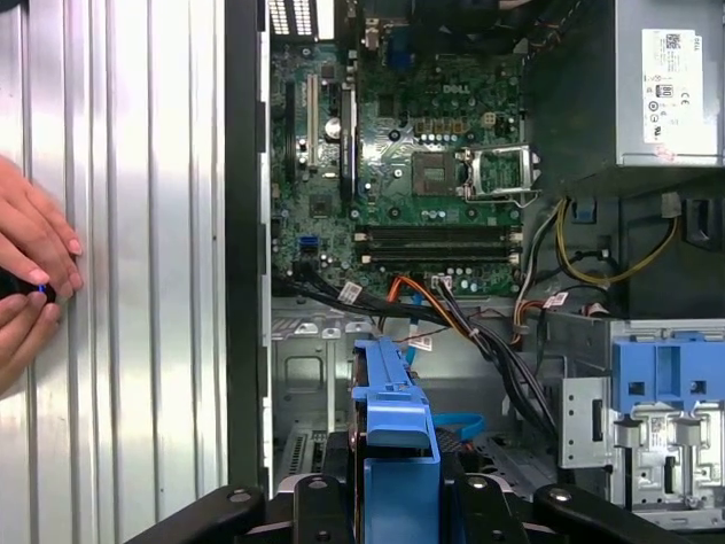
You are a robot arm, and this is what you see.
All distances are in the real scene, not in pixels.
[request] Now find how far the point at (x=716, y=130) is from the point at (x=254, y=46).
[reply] 31.3 centimeters
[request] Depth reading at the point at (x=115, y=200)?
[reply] 44.4 centimeters
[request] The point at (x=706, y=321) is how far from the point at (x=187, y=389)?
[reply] 43.4 centimeters
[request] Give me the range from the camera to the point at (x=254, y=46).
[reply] 27.9 centimeters
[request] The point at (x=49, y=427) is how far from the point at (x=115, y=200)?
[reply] 23.1 centimeters
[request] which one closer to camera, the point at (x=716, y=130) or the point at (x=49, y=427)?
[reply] the point at (x=716, y=130)
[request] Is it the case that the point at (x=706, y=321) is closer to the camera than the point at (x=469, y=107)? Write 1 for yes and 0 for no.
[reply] 1
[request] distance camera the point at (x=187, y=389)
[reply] 44.4 centimeters
